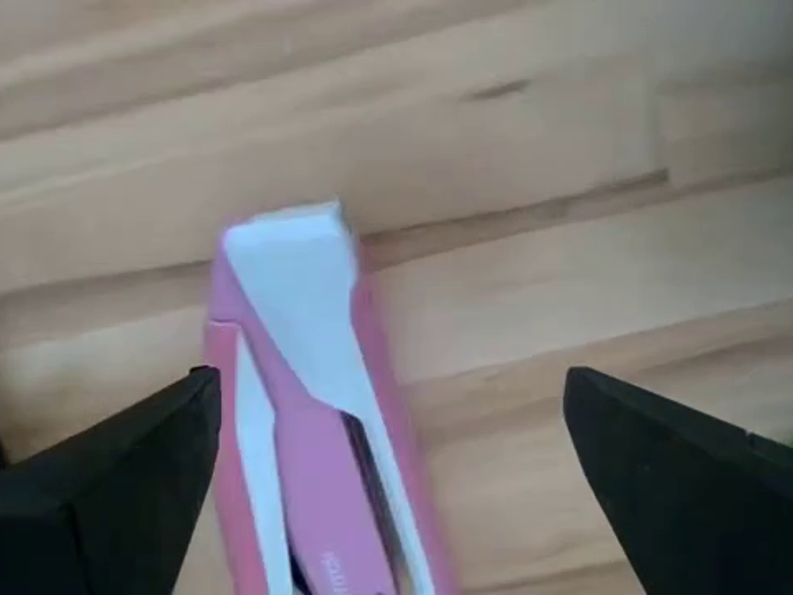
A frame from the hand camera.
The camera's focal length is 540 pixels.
Query: Tell me how far into the scene the pink stapler at (x=308, y=432) sits, measured from the camera. Roughly is fine.
Result: 158 mm
Query: What's the left-right and up-down distance between where the gripper is pointing and the pink stapler at (x=308, y=432)? Roughly is fine.
Result: left 23 mm / down 34 mm
